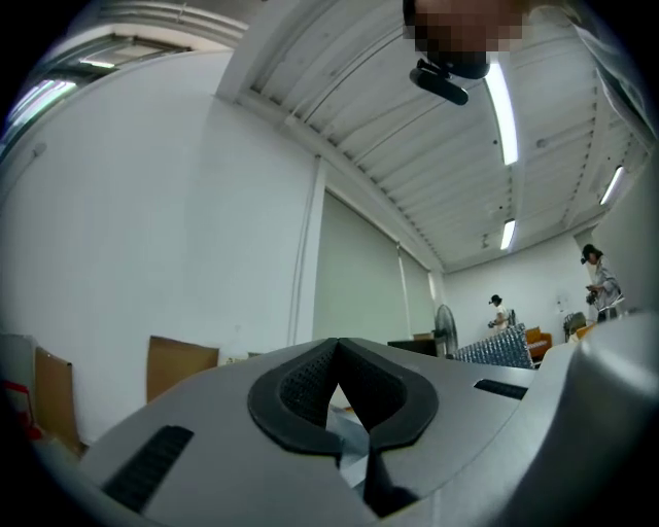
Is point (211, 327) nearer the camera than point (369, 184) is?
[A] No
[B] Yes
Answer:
[B]
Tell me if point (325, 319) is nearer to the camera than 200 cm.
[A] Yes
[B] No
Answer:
[A]
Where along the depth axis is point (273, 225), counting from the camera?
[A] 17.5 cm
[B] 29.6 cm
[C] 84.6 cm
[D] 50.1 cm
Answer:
[C]
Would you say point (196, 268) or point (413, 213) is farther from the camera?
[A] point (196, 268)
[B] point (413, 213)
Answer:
[B]
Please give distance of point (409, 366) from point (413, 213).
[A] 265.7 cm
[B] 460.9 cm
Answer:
[A]
